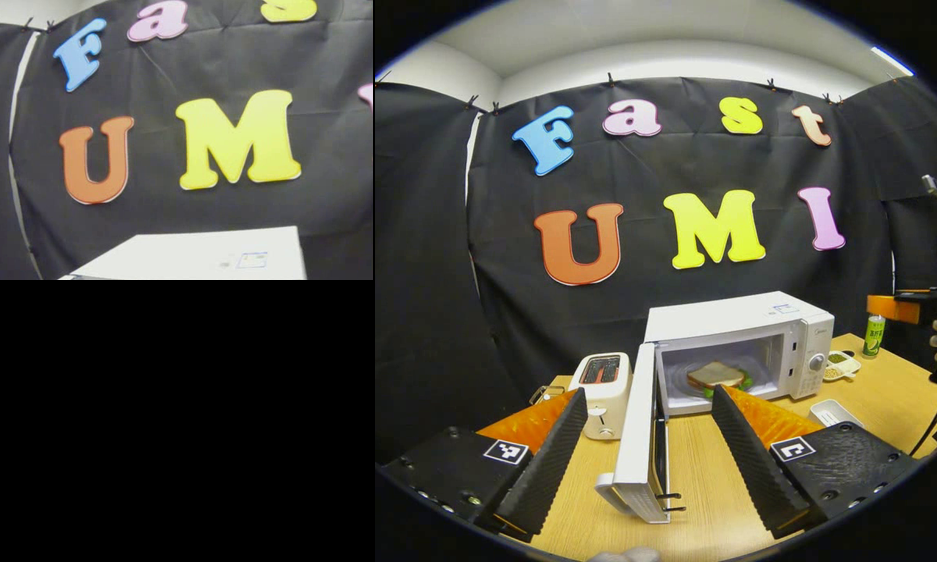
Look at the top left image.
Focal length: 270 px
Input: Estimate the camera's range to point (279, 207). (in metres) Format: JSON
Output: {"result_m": 0.66}
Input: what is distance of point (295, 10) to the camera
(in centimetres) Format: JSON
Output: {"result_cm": 75}
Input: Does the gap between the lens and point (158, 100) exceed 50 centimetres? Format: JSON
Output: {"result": true}
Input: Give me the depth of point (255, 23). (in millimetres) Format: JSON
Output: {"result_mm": 794}
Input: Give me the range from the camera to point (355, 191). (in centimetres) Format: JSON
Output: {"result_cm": 58}
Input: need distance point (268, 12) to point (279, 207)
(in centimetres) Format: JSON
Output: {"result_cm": 74}
